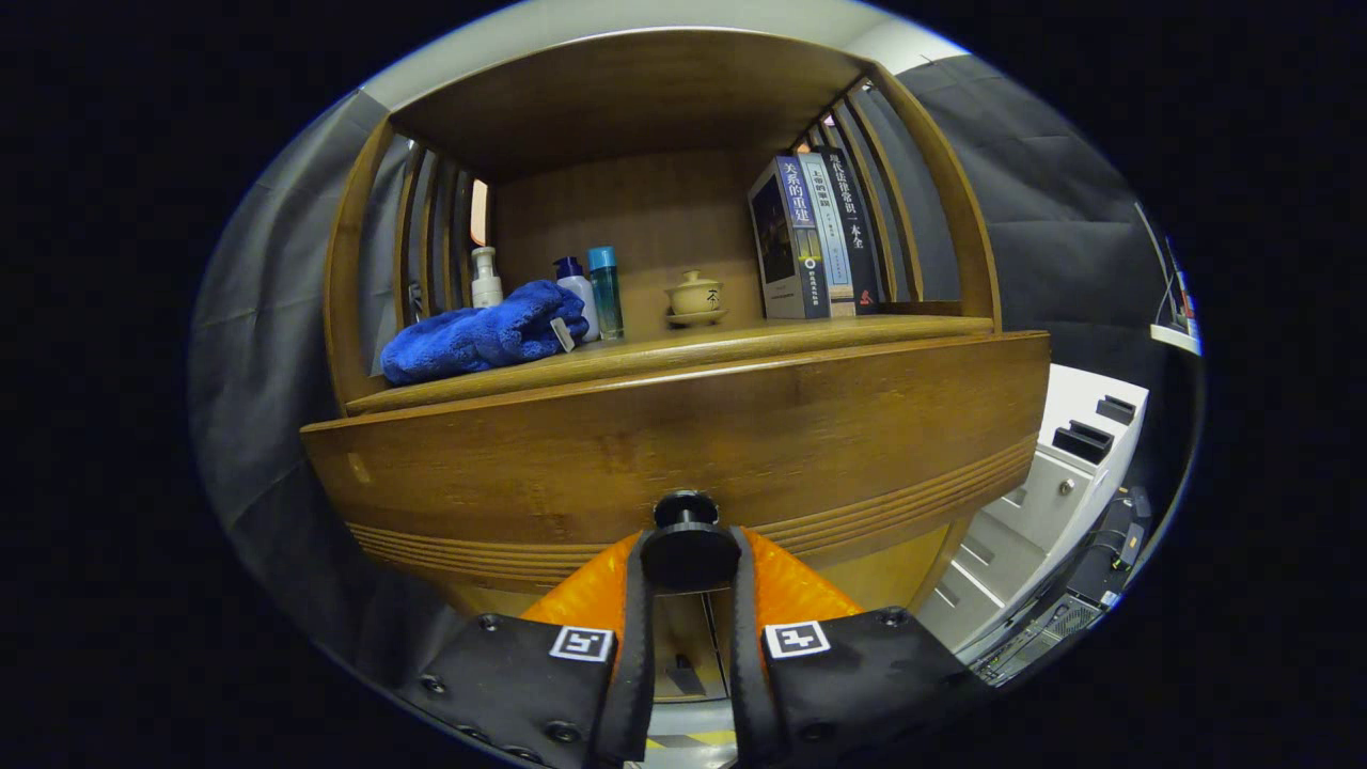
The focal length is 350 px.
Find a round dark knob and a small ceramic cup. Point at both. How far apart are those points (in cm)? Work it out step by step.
Round dark knob: at (690, 551), depth ≈ 11.7 cm
Small ceramic cup: at (695, 297), depth ≈ 46.7 cm
Difference across the image ≈ 22.5 cm
Depth difference = 46.7 − 11.7 = 35.0 cm
Straight-line distance = √(difference across the image² + depth difference²) = √(22.5² + 35.0²) = 41.6 cm
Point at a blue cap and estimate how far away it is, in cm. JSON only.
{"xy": [600, 254], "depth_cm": 43.8}
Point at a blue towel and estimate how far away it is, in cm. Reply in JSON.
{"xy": [467, 340], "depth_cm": 23.4}
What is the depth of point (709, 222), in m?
0.53
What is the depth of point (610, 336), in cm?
48.1
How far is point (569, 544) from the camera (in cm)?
16.4
